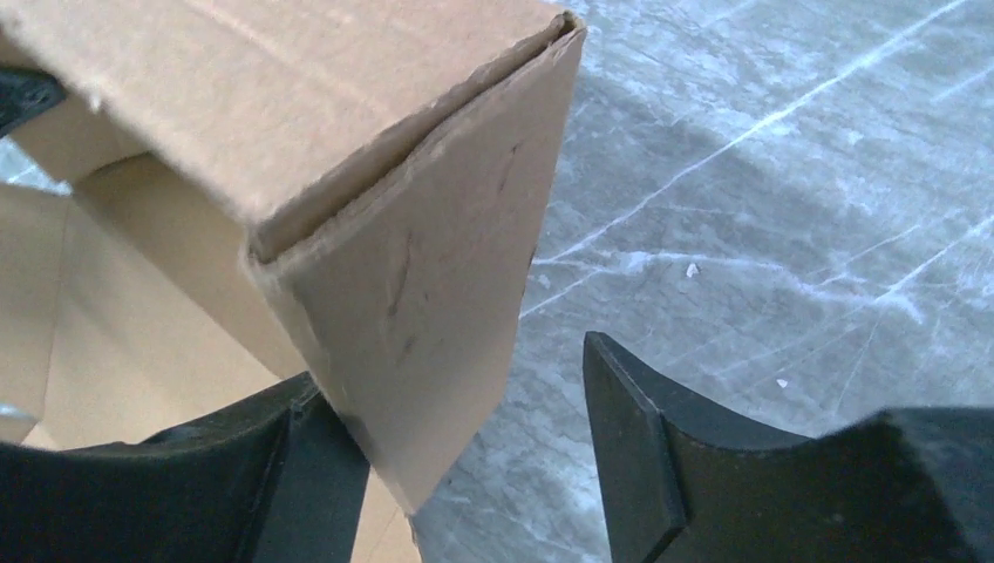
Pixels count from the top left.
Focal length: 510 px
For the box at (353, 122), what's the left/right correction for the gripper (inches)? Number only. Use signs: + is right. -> -0.5
